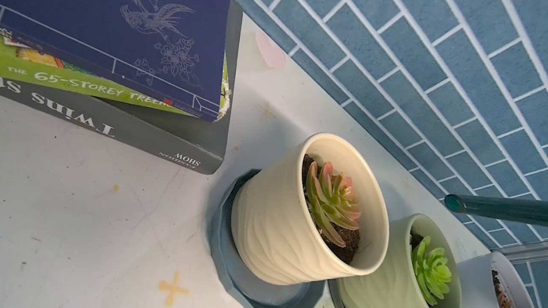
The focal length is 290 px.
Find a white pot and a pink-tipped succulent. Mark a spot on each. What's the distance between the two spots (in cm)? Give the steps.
White pot: at (286, 254), depth ≈ 20.9 cm
Pink-tipped succulent: at (329, 193), depth ≈ 22.1 cm
Gap across the image ≈ 5.3 cm
Depth gap = 22.1 - 20.9 = 1.2 cm
Total distance = sqrt(gap across the image^2 + depth gap^2) = sqrt(5.3^2 + 1.2^2) = 5.4 cm
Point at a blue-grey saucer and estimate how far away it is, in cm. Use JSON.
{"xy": [275, 302], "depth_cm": 26.2}
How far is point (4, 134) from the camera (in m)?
0.183
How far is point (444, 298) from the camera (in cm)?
29.7
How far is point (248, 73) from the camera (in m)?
0.345
